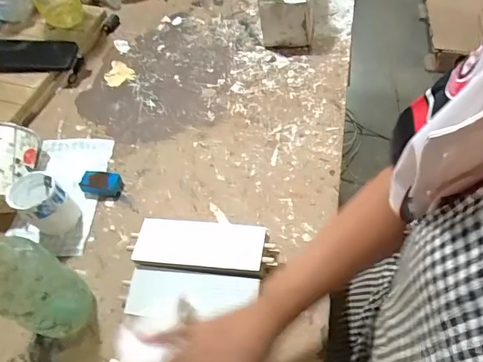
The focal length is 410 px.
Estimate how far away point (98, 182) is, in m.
0.653
